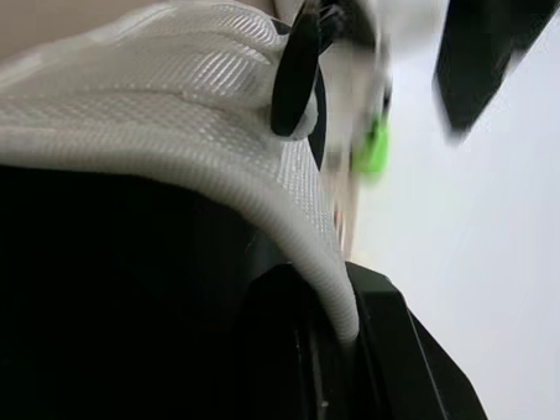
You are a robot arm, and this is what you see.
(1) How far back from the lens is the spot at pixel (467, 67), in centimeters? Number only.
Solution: 18.5
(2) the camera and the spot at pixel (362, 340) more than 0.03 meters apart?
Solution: Yes.
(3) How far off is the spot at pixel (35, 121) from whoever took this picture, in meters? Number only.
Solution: 0.069
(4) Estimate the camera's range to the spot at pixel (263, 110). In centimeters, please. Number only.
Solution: 7.1
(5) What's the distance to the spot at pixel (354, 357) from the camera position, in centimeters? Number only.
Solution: 6.6
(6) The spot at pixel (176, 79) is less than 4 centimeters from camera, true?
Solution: No.
